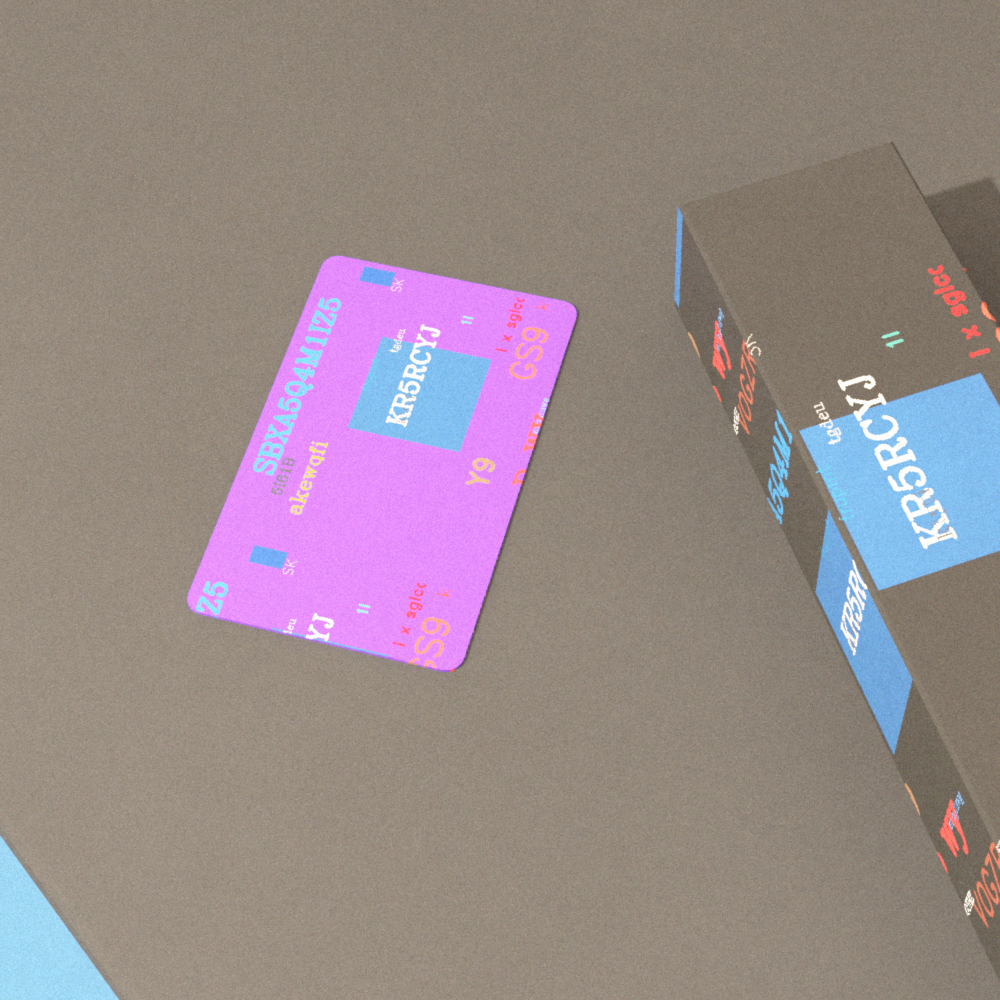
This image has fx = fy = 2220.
What's the depth of point (x=540, y=359) in this frame? In cm, please. Round it. Format: JSON
Answer:
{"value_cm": 44}
What's the depth of the card seen at (x=386, y=463) in this frame? In cm, please. Round it. Format: JSON
Answer:
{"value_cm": 43}
What's the depth of point (x=125, y=243) in this frame? In cm, please. Round it. Format: JSON
Answer:
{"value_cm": 46}
What's the depth of point (x=704, y=987) in this frame? In cm, please. Round it. Format: JSON
Answer:
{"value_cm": 37}
What's the depth of point (x=836, y=193) in this frame? In cm, please. Round it. Format: JSON
Answer:
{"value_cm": 42}
What's the depth of point (x=71, y=941) in this frame? In cm, please. Round it. Format: JSON
Answer:
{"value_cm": 106}
Tell me how far into the scene point (x=63, y=474) sits, measured from the camera. In cm, please. Round it. Format: JSON
Answer:
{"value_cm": 43}
Find the distance between point (x=286, y=512) and the camera. In cm, please. Round it. Format: JSON
Answer:
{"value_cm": 43}
